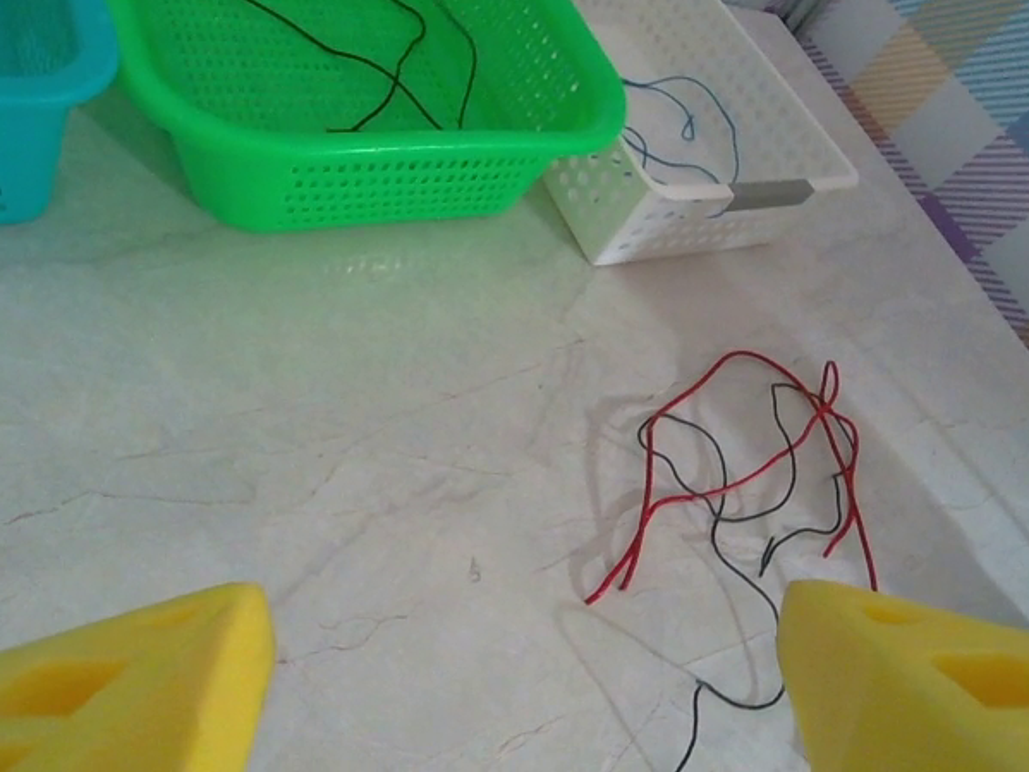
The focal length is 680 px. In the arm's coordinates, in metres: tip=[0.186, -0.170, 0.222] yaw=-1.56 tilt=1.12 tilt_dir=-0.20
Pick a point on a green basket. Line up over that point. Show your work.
Green basket: at (248, 95)
Where the gripper would land: (304, 760)
Error right in the image ≈ -0.095 m
Error up in the image ≈ 0.343 m
Image right, in the arm's axes = (cos(yaw), sin(yaw)) = (cos(-1.56), sin(-1.56)) = (0.011, -1.000)
Image up, in the arm's axes = (-sin(yaw), cos(yaw)) = (1.000, 0.011)
Move = error right × image right + error up × image up = -0.095 × (0.011, -1.000) + 0.343 × (1.000, 0.011) = (0.342, 0.099) m
New position = tip + move = (0.186, -0.170) + (0.342, 0.099) = (0.528, -0.071) m
Length of the move = √(0.342² + 0.099²) = 0.356 m
Already lined up (within 0.02 m)? 0.356 ≥ 0.02, so no
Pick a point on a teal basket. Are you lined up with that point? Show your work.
Teal basket: at (45, 30)
Where the gripper would land: (304, 760)
Error right in the image ≈ -0.170 m
Error up in the image ≈ 0.271 m
Image right, in the arm's axes = (cos(yaw), sin(yaw)) = (cos(-1.56), sin(-1.56)) = (0.011, -1.000)
Image up, in the arm's axes = (-sin(yaw), cos(yaw)) = (1.000, 0.011)
Move = error right × image right + error up × image up = -0.170 × (0.011, -1.000) + 0.271 × (1.000, 0.011) = (0.269, 0.173) m
New position = tip + move = (0.186, -0.170) + (0.269, 0.173) = (0.455, 0.003) m
Length of the move = √(0.269² + 0.173²) = 0.320 m
Lined up (within 0.02 m)? 0.320 ≥ 0.02, so no
